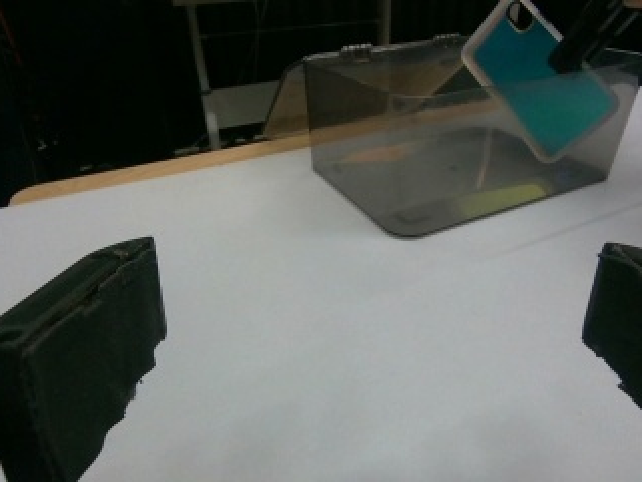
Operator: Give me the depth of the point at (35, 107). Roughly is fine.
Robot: 168cm or so.
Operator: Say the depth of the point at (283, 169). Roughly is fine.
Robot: I'd estimate 42cm.
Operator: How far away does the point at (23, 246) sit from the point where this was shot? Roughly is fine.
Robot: The camera is 32cm from the point at (23, 246).
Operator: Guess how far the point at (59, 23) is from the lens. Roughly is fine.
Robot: That's 150cm.
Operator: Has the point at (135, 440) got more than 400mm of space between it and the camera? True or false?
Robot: false
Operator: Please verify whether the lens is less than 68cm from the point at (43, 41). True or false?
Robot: false
